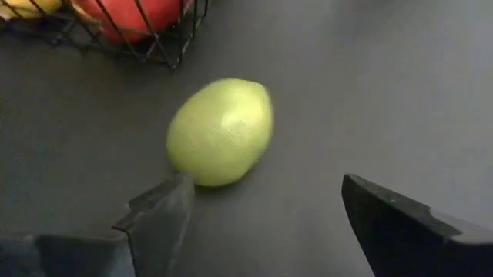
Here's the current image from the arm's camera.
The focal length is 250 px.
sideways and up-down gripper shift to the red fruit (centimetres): left: 9.0; up: 7.3
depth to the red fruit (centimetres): 16.2
